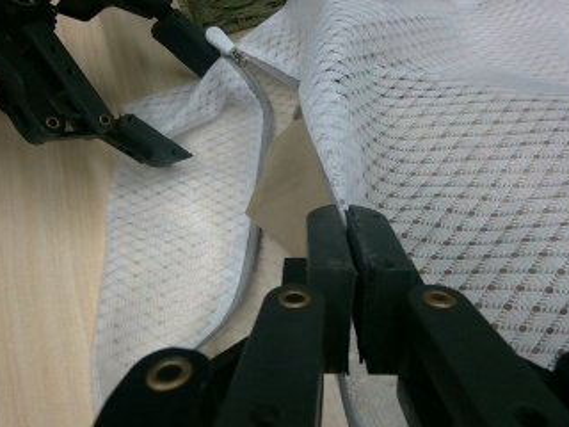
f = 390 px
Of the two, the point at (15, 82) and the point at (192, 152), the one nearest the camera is the point at (15, 82).
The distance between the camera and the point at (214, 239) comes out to 8.0 in.
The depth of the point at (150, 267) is 7.7 in.
